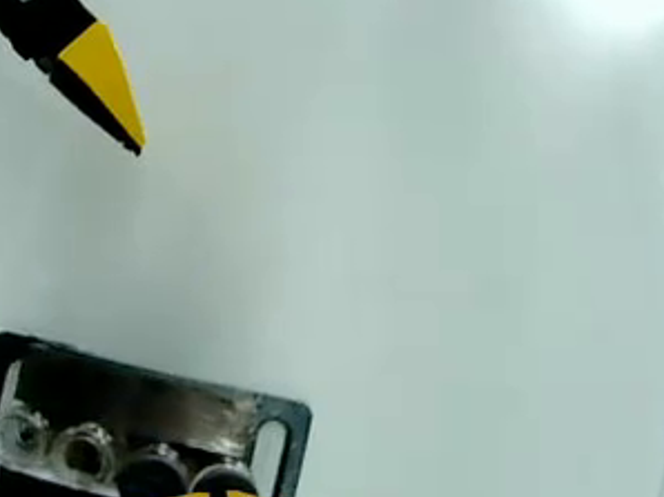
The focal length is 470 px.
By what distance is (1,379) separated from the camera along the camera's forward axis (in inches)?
6.04

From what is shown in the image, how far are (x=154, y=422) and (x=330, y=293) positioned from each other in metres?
0.101

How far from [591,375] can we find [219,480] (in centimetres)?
23.0

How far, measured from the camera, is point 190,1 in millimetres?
243

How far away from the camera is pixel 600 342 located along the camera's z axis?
0.258 m

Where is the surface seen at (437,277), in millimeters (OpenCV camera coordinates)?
(53, 14, 234)

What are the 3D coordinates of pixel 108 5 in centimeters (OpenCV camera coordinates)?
(-12.1, -14.5, 22.8)

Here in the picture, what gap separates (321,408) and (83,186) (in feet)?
0.486

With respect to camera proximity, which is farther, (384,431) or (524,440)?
(524,440)

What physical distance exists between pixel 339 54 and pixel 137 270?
16.6 centimetres

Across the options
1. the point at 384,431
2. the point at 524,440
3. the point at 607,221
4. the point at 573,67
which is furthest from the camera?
the point at 573,67

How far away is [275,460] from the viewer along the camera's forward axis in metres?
0.185

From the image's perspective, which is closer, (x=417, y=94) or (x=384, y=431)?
(x=384, y=431)

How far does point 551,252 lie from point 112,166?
24.4 centimetres

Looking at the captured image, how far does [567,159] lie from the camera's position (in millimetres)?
291

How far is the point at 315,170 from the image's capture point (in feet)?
0.756

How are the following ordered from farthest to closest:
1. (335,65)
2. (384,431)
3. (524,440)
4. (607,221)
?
(607,221), (335,65), (524,440), (384,431)

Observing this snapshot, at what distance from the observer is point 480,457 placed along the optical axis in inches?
8.46

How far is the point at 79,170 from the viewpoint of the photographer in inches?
7.72

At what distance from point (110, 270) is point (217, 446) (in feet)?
0.309

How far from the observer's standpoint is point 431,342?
0.731 ft

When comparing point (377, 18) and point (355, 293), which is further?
point (377, 18)

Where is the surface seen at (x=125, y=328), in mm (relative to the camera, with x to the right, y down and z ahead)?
(-85, 34, 183)
